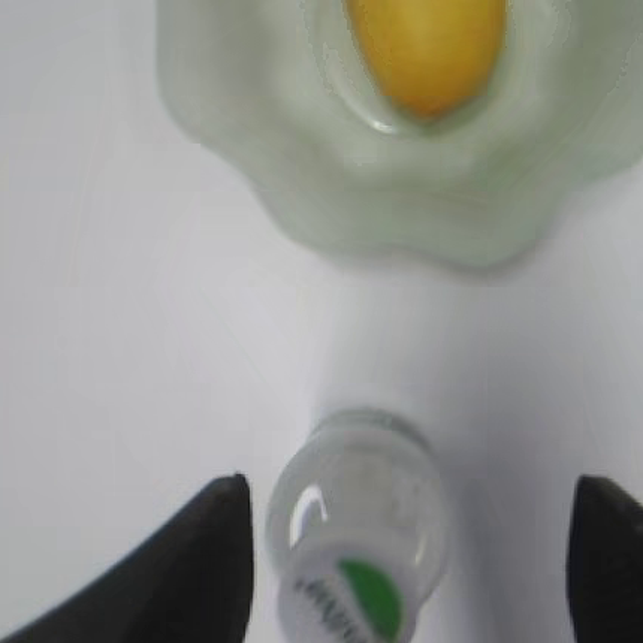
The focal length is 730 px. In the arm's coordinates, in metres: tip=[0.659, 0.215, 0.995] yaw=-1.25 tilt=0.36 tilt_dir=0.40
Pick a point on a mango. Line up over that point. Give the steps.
Mango: pixel (425, 51)
Going straight down, the gripper lands at: (411, 433)
Gap right in the image ~ 0.003 m
Gap up in the image ~ 0.141 m
Image right, in the arm's axes = (cos(yaw), sin(yaw)) = (cos(-1.25), sin(-1.25)) = (0.315, -0.949)
Image up, in the arm's axes = (-sin(yaw), cos(yaw)) = (0.949, 0.315)
Move = gap right * image right + gap up * image up = 0.003 * (0.315, -0.949) + 0.141 * (0.949, 0.315) = (0.135, 0.042) m
Target = tip + move = (0.659, 0.215) + (0.135, 0.042) = (0.794, 0.257) m
Distance to move = sqrt(0.135**2 + 0.042**2) = 0.141 m
Lined up already (within 0.02 m)? 0.141 >= 0.02, so no
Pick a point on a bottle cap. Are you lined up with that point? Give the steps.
Bottle cap: pixel (349, 613)
Going straight down, the gripper lands at: (411, 433)
Gap right in the image ~ -0.013 m
Gap up in the image ~ -0.027 m
Image right, in the arm's axes = (cos(yaw), sin(yaw)) = (cos(-1.25), sin(-1.25)) = (0.315, -0.949)
Image up, in the arm's axes = (-sin(yaw), cos(yaw)) = (0.949, 0.315)
Move = gap right * image right + gap up * image up = -0.013 * (0.315, -0.949) + (-0.027) * (0.949, 0.315) = (-0.030, 0.004) m
Target = tip + move = (0.659, 0.215) + (-0.030, 0.004) = (0.629, 0.219) m
Distance to move = sqrt((-0.030)**2 + 0.004**2) = 0.030 m
Lined up (within 0.02 m)? 0.030 >= 0.02, so no
